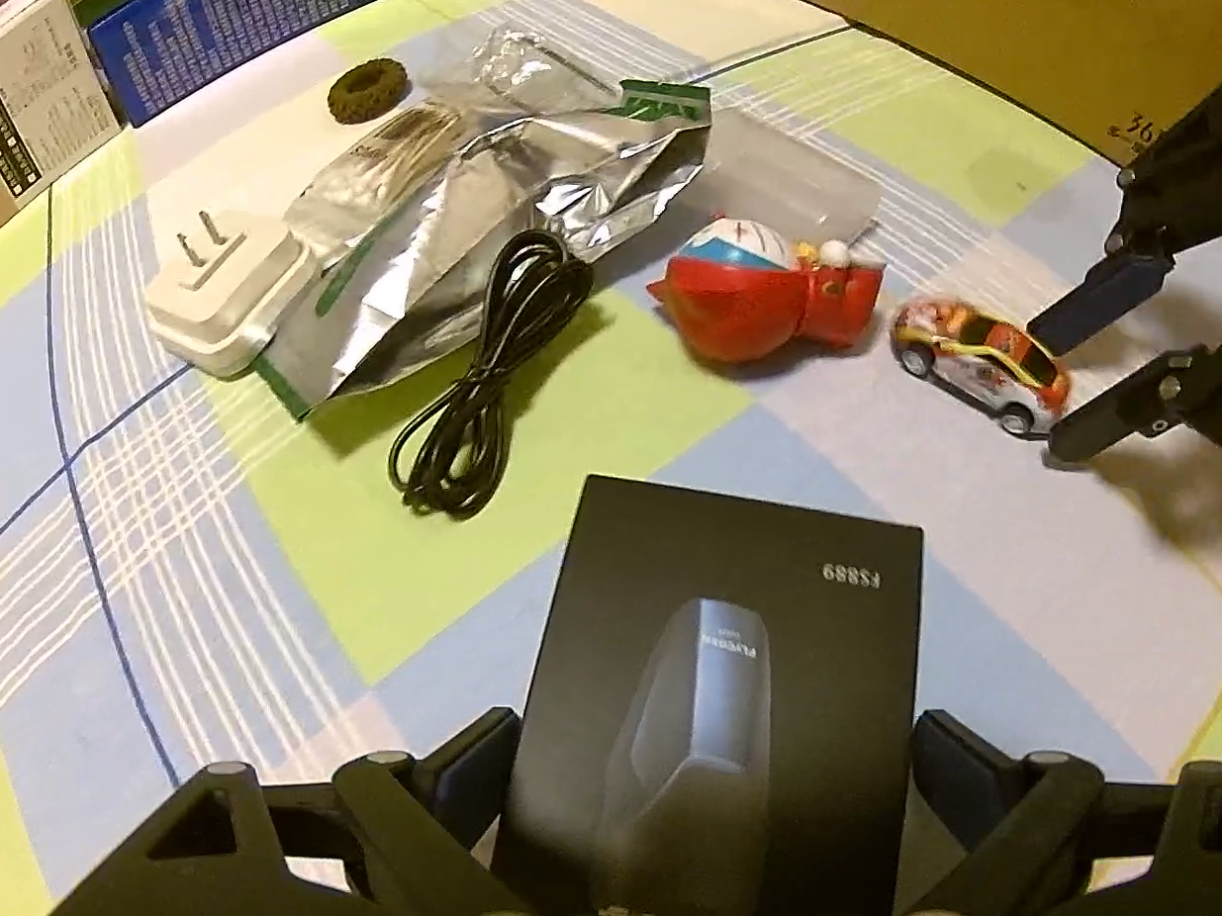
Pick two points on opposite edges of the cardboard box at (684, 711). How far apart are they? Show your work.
Physical span ~ 7.4 cm
Edges: (531, 690), (906, 743)
Span in the image = sqrt((906 - 531)**2 + (743 - 690)**2) = 379 px
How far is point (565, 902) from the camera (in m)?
0.121
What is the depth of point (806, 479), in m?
0.222
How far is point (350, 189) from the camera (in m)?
0.254
